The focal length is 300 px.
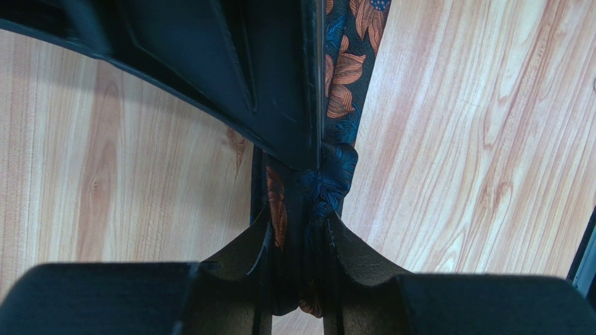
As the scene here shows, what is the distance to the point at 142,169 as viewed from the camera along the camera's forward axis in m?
0.150

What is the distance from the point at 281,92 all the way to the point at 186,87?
30 mm

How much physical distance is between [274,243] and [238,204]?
0.068 meters

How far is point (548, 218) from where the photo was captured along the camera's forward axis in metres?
0.170

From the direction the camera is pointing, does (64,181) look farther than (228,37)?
Yes

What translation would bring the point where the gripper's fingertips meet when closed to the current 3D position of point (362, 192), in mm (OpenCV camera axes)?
(32, -7, 11)

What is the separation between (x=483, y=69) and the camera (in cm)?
15.2

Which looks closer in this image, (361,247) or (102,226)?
(361,247)

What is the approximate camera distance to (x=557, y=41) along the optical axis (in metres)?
0.152

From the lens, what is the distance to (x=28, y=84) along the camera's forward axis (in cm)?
14.0

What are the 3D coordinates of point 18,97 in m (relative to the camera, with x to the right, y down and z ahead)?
(-0.133, -0.035, 0.140)

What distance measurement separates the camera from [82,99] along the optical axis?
143mm

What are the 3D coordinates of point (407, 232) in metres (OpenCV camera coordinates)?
(0.058, 0.034, 0.165)

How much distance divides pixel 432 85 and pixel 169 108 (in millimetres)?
131

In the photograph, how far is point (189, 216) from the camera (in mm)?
156

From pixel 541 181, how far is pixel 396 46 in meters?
0.111

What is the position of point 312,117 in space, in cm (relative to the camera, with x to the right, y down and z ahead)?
(0.3, -1.7, 9.5)

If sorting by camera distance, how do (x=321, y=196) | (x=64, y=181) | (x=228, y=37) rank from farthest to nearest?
(x=64, y=181)
(x=321, y=196)
(x=228, y=37)

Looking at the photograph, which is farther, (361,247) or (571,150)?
(571,150)

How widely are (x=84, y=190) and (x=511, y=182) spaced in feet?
0.737

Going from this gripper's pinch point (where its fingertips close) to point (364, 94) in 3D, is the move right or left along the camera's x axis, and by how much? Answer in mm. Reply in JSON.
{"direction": "right", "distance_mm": 30}

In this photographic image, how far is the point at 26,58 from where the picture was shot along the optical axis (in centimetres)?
13.8

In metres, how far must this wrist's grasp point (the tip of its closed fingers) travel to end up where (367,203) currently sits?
0.037

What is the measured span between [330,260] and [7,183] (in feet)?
0.548

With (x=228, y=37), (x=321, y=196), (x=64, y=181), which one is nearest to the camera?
(x=228, y=37)

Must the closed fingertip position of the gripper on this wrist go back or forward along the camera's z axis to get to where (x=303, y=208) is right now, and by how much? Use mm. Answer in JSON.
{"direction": "back", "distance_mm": 30}

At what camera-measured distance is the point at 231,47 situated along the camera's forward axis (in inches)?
3.28
